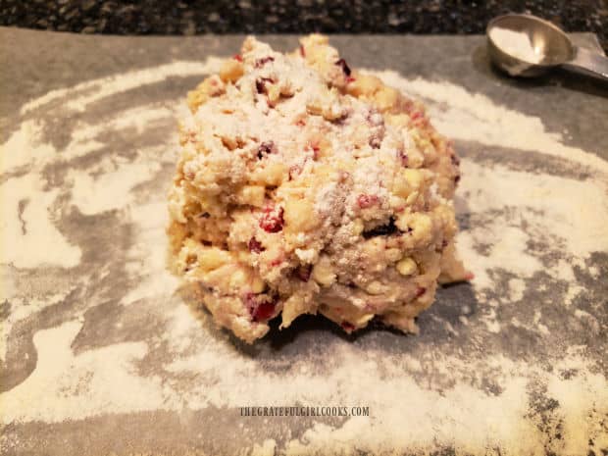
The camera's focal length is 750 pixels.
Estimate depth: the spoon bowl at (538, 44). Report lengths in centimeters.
41.1 cm
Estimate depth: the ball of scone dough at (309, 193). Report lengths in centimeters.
29.7 cm
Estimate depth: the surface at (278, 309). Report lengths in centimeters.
31.3 cm
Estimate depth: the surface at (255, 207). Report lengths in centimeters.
30.7 cm
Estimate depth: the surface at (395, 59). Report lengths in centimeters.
41.5 cm
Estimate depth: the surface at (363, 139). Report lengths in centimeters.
31.5 cm
